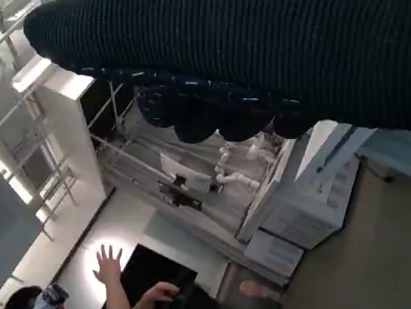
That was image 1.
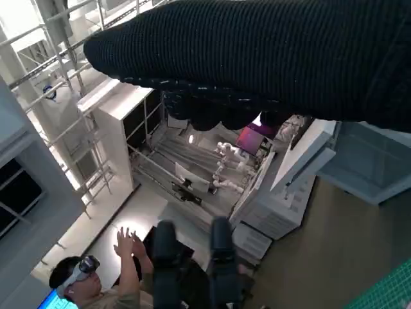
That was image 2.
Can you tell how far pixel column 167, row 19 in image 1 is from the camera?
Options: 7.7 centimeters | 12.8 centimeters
7.7 centimeters
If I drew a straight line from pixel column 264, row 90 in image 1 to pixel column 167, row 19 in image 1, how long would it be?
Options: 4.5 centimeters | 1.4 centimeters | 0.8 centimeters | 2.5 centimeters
2.5 centimeters
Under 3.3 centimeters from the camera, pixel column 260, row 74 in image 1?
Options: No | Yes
No
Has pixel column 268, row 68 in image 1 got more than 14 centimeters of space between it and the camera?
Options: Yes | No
No
